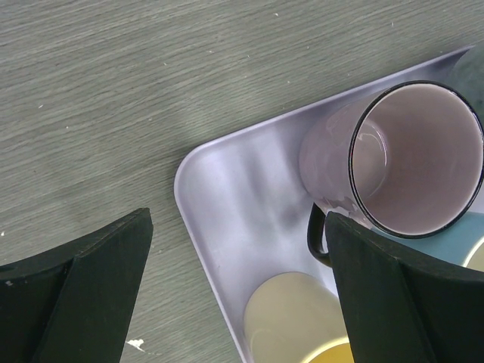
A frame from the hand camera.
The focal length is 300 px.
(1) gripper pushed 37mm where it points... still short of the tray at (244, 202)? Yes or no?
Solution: Yes
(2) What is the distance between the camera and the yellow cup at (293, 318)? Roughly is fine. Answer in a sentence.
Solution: The distance from the camera to the yellow cup at (293, 318) is 184mm.
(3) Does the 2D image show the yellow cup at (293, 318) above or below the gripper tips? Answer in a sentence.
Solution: In the 2D image, the yellow cup at (293, 318) is below the gripper tips.
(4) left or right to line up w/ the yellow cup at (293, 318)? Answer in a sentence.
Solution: With respect to the fingers, the yellow cup at (293, 318) is located on the right.
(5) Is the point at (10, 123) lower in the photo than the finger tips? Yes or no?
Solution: No.
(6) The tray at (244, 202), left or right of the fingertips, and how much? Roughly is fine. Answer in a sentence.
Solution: Seen from the wrist camera, the tray at (244, 202) is offset from the fingertips by 4mm right.
